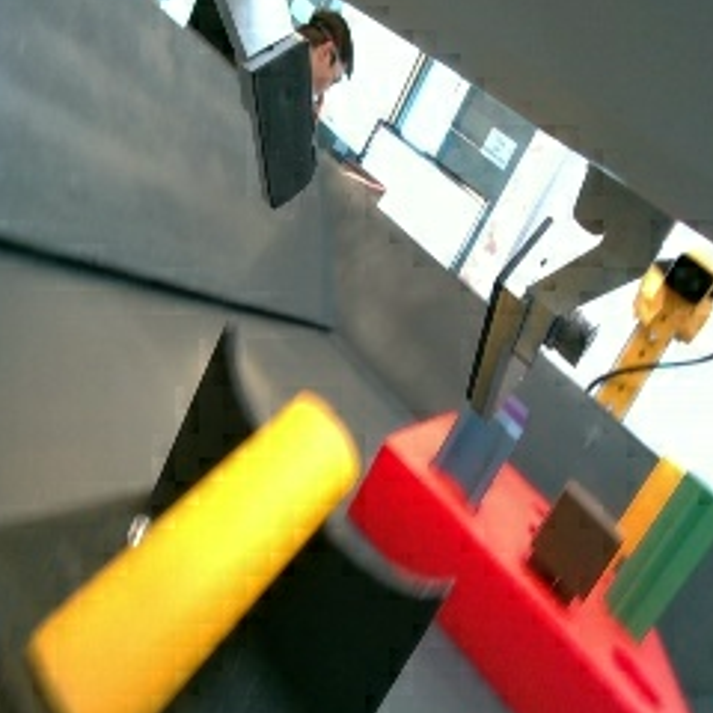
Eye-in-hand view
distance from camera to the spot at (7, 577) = 5.6 inches.
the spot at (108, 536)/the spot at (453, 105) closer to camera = The spot at (108, 536).
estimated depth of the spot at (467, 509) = 12.2 inches.
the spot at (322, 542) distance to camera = 6.8 inches.
